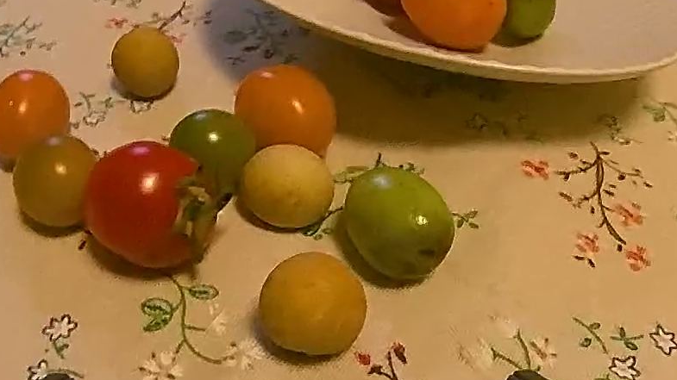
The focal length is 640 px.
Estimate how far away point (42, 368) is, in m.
0.16
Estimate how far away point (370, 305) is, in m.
0.17
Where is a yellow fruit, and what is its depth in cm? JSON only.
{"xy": [144, 53], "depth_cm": 23.4}
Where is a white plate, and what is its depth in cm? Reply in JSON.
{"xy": [623, 22], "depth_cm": 24.6}
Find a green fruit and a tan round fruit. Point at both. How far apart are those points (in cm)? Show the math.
Green fruit: pixel (398, 221), depth ≈ 16.5 cm
Tan round fruit: pixel (311, 310), depth ≈ 14.7 cm
Offset across the image ≈ 3.1 cm
Depth offset = 16.5 - 14.7 = 1.8 cm
Straight-line distance = √(offset across the image² + depth offset²) = √(3.1² + 1.8²) = 3.6 cm
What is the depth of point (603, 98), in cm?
24.7
